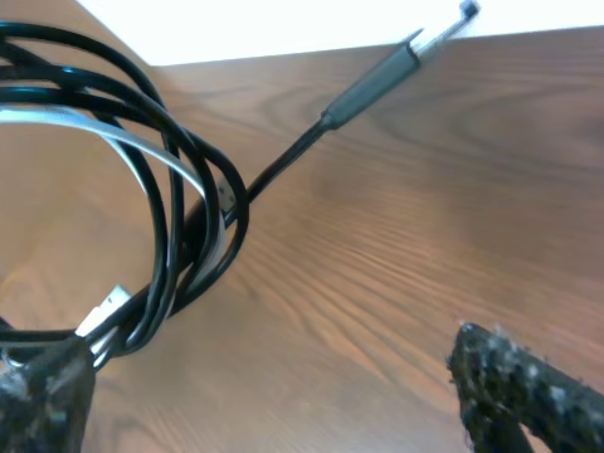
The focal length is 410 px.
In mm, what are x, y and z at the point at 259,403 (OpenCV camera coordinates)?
(-41, 167, 384)

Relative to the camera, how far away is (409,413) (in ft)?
1.027

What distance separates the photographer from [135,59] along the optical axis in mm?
936

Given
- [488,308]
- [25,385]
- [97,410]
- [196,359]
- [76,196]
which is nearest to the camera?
[25,385]

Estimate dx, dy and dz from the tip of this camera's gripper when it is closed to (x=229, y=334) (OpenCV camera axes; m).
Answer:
(-0.070, 0.083, 0.348)

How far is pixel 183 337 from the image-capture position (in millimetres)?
479

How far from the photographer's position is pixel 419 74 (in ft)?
1.519

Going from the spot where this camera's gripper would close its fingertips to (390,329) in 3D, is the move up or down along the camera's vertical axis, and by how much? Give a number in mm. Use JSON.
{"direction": "down", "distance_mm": 51}

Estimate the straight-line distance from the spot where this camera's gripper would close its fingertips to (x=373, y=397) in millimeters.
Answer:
267

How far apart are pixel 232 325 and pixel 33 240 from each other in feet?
2.270

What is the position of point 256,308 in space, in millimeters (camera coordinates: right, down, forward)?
(-50, 89, 438)

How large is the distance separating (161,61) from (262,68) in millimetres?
374

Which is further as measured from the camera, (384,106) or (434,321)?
(384,106)

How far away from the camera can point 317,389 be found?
36.0 centimetres

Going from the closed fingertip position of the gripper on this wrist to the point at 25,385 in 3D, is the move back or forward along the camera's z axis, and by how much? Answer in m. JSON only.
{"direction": "back", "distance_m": 0.027}

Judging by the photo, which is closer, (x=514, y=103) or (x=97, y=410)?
(x=514, y=103)

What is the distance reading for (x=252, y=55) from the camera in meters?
0.695

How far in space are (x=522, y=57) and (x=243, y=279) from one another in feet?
1.174

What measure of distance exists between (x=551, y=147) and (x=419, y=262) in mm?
138

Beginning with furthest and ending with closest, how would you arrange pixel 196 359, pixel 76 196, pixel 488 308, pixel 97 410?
1. pixel 76 196
2. pixel 97 410
3. pixel 196 359
4. pixel 488 308

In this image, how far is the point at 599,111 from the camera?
13.42 inches

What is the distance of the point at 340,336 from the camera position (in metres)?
0.372

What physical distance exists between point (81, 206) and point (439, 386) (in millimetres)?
783

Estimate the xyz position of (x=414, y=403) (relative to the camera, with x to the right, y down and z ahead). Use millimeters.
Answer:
(83, 132, 314)

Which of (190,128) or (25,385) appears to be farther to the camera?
(190,128)

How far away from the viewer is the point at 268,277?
449 mm

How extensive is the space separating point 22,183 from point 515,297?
934 mm
